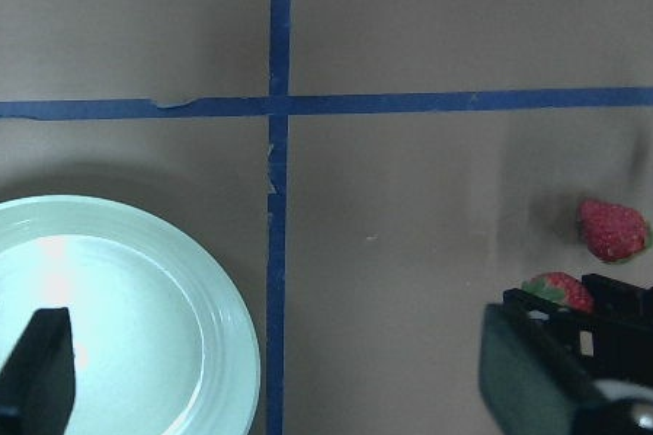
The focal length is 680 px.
Prompt: Would turning the camera right reduce the error in centring the strawberry at (617, 233)? Return JSON.
Response: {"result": "yes"}

Prompt: Measured horizontally, which side edge of the photo is a longer distance from the plate at (165, 342): left or right? Return JSON.
Response: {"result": "right"}

Prompt: Would pulling the strawberry at (617, 233) to the right bring it closer to the centre of the photo? Return JSON.
Response: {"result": "no"}

Prompt: Would swinging the camera right bring the plate at (165, 342) closer to the middle of the image? Return JSON.
Response: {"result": "no"}

